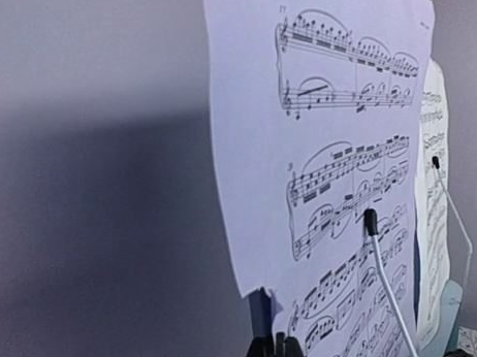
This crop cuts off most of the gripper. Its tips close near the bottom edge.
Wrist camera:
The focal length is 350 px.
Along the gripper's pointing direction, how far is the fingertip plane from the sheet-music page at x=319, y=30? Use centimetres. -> approximately 5.8 centimetres
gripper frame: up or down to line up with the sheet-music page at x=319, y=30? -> up
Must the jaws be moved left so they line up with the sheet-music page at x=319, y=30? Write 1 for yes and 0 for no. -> 0
